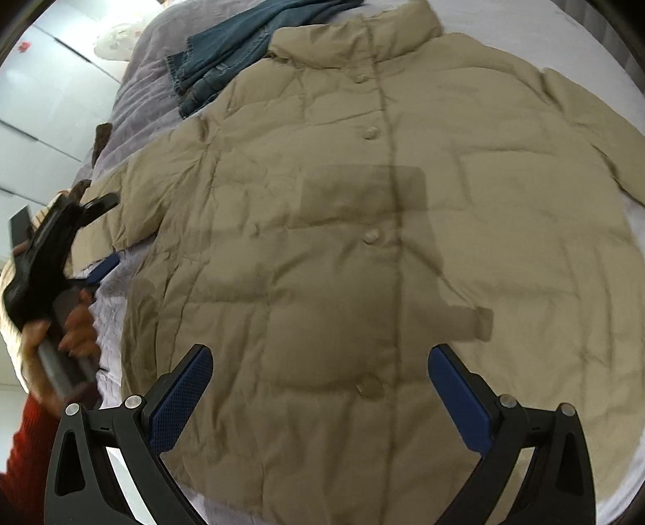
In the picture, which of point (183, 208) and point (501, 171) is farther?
point (183, 208)

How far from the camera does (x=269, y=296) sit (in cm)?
18.1

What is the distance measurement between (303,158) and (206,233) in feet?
0.389

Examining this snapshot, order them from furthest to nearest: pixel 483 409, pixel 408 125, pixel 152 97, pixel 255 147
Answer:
pixel 152 97
pixel 255 147
pixel 408 125
pixel 483 409

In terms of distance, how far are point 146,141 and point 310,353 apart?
1.568 feet

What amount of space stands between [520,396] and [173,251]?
1.094 ft

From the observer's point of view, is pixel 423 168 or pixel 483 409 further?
pixel 423 168

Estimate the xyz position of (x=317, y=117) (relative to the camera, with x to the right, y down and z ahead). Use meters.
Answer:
(-0.005, -0.143, 0.224)

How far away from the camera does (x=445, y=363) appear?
3.48 inches

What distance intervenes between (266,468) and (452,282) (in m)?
0.193

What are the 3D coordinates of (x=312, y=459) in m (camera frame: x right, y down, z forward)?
(-0.006, 0.134, 0.137)

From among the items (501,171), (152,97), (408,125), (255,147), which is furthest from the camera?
(152,97)

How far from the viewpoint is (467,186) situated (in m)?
0.167

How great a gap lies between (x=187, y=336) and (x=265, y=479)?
5.56 inches

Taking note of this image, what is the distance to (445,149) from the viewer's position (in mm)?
182

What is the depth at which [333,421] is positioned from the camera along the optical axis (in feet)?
0.463

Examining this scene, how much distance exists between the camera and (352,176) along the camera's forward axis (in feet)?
0.662

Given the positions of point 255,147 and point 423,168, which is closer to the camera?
point 423,168

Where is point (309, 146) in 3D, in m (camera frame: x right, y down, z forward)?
(-0.012, -0.108, 0.221)

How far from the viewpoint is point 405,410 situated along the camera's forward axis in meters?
0.134

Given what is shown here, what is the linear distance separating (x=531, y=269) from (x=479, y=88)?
17.7 centimetres

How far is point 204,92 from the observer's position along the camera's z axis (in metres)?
0.344

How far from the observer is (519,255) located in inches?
5.51
